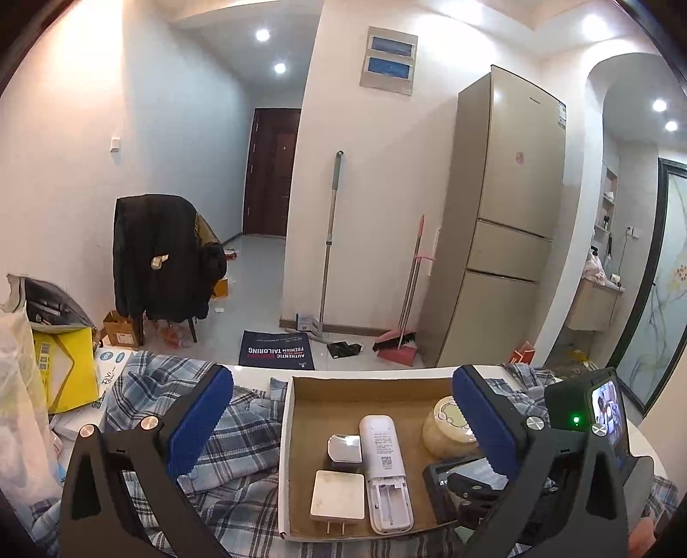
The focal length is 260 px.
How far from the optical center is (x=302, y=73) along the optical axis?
2.561 metres

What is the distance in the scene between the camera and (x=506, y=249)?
1122 mm

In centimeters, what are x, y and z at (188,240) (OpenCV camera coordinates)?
(-76.0, -24.5, 112.5)

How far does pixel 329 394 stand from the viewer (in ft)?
0.985

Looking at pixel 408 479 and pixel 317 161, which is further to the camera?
pixel 317 161

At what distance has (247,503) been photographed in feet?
0.554

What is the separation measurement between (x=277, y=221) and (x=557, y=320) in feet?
12.875

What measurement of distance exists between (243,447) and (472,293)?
4.122 ft

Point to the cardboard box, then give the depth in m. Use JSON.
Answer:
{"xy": [286, 451], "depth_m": 0.204}

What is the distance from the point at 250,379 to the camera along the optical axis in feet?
1.085

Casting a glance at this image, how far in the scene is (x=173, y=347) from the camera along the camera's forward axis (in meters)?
1.372

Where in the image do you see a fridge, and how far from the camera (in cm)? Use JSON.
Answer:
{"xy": [507, 215], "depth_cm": 105.6}

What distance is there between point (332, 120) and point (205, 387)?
63.65 inches

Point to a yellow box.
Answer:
[65,369]

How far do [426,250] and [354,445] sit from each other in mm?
1536

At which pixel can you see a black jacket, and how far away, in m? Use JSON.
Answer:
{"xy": [163, 253], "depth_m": 1.071}

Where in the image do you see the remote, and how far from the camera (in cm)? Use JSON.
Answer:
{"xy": [384, 464], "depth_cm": 21.8}

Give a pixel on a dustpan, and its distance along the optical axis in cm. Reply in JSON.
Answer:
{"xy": [397, 350], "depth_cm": 160.2}

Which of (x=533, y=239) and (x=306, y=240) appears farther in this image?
(x=306, y=240)

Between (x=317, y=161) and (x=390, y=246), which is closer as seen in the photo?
(x=317, y=161)

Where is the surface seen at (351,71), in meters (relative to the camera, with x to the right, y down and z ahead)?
(0.052, -1.327, 1.193)

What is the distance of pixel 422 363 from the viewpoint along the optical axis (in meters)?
1.589

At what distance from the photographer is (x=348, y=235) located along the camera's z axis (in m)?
1.577
